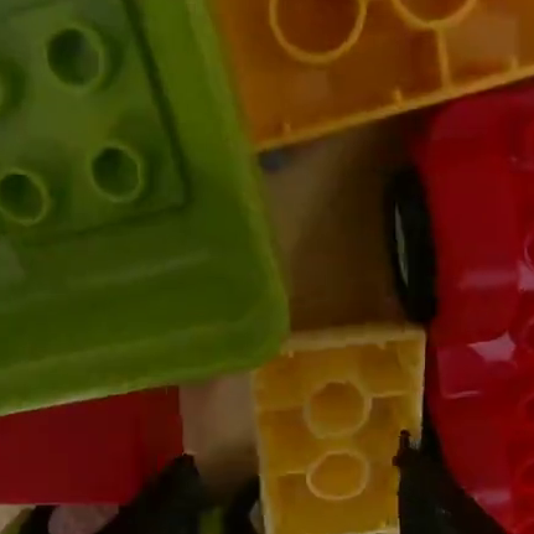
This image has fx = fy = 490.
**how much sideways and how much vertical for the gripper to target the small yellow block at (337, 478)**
0.8cm to the right and 0.0cm down, then it's aligned.

